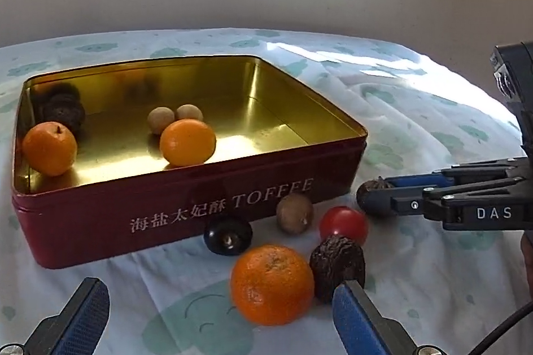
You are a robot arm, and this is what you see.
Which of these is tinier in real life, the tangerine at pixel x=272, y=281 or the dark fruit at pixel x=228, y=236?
The dark fruit
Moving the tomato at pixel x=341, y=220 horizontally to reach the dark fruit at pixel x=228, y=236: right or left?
Left
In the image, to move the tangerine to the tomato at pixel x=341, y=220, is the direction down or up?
Up
